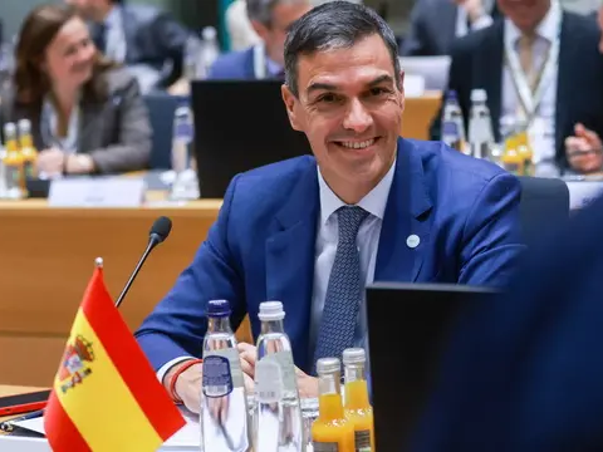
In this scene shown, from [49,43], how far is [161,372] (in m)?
5.00

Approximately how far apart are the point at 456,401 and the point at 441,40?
39.2 feet

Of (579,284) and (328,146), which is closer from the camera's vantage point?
(579,284)

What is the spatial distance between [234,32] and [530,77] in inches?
205

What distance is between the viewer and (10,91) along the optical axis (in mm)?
9178

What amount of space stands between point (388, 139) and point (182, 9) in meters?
13.8

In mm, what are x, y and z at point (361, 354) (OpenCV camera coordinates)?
(81, 175, 3045)

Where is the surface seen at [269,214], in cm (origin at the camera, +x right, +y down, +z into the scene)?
(-7, -2, 465)

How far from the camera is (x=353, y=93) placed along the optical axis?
14.6ft

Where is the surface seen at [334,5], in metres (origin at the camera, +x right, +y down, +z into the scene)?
(0.07, -0.44, 4.44)

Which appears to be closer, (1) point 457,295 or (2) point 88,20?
(1) point 457,295

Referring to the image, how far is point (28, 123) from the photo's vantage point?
27.9 feet

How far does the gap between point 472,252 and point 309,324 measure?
1.25 feet

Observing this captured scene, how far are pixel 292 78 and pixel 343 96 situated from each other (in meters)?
0.18

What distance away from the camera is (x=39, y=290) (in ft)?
23.1

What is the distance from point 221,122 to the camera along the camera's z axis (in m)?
6.71

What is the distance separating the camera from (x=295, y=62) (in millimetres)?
4537

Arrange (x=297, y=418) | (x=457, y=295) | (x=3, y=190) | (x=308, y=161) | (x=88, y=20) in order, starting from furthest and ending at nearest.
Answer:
(x=88, y=20), (x=3, y=190), (x=308, y=161), (x=297, y=418), (x=457, y=295)

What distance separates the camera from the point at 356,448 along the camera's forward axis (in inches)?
121

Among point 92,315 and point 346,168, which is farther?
point 346,168

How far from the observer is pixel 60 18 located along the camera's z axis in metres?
9.15

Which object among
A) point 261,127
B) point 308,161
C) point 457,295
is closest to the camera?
point 457,295

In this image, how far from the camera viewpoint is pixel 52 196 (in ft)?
23.3
